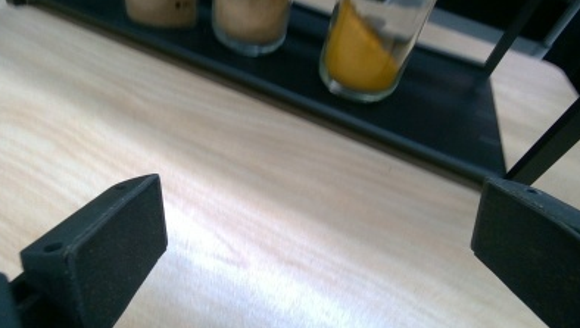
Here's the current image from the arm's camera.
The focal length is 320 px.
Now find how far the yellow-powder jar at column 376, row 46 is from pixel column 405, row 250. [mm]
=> It's about 129 millimeters.
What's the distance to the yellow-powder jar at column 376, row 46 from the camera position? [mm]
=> Around 205 millimeters.
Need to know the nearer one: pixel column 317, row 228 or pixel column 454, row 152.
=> Pixel column 317, row 228 is nearer the lens.
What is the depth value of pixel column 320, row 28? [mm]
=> It's about 318 millimeters away.
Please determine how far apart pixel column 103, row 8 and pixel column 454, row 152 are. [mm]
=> Straight line: 280 millimeters.
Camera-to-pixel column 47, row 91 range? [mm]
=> Pixel column 47, row 91 sits about 174 millimeters away.
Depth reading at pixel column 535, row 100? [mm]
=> Around 331 millimeters.
